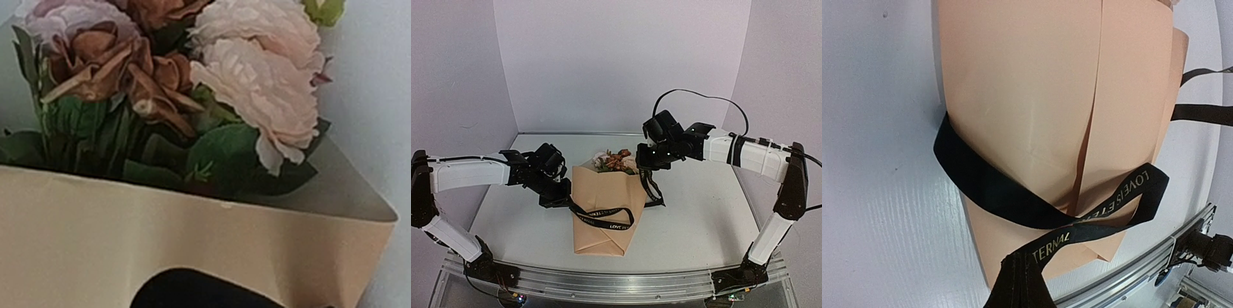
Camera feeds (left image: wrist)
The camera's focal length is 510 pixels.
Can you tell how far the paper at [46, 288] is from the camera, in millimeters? Roughly 231 mm.
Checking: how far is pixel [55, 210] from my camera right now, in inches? It's about 9.2 in away.
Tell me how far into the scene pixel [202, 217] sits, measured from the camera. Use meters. Roughly 0.227 m from the viewpoint.
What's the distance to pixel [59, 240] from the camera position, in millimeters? Pixel [59, 240] sits about 231 mm away.
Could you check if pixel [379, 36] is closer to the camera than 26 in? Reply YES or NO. YES
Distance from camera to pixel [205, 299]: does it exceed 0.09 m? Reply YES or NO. YES
